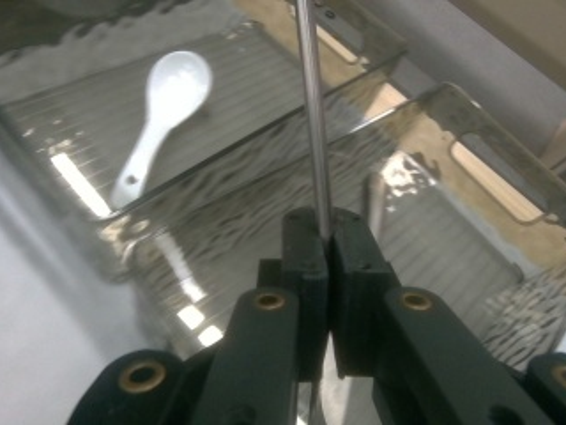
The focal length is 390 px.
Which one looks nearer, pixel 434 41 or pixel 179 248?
pixel 179 248

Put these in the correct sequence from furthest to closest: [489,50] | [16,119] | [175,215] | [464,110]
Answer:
1. [489,50]
2. [464,110]
3. [16,119]
4. [175,215]

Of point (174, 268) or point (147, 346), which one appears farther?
point (174, 268)

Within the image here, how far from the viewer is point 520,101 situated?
1.632m

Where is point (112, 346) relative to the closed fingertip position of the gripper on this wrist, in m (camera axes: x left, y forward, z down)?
(0.098, 0.087, 0.063)

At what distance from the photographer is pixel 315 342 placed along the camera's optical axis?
7.6 cm

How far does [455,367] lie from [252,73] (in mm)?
321

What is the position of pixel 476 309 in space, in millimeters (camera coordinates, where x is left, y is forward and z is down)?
(-142, 279, 71)

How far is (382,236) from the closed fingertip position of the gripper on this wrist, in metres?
0.180

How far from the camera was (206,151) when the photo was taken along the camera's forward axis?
0.278 m

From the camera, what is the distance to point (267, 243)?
0.840 ft

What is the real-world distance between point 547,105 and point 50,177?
1898 mm

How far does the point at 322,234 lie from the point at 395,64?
25.0 cm

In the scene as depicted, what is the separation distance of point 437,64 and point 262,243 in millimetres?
1827

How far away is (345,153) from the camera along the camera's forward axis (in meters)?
0.253

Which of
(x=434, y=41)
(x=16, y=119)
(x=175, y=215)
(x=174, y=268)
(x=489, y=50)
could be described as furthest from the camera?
(x=434, y=41)

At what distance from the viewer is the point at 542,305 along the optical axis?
0.243 m

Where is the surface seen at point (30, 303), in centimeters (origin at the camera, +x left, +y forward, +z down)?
(13.0, 19.9, 4.7)

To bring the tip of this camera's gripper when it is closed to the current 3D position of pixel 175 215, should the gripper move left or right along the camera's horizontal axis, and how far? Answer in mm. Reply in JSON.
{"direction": "left", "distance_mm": 65}

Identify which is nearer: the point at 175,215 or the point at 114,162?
the point at 175,215

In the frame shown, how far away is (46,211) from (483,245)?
317 mm

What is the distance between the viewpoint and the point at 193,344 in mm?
210

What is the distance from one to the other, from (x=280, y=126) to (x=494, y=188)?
19.2cm

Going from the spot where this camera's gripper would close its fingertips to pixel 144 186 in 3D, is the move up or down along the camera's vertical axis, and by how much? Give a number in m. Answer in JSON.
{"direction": "up", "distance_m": 0.023}

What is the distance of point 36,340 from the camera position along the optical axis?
0.191 meters

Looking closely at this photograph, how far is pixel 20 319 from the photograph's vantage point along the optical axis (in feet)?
0.635

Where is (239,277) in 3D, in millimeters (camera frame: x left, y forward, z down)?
(27, 238, 40)
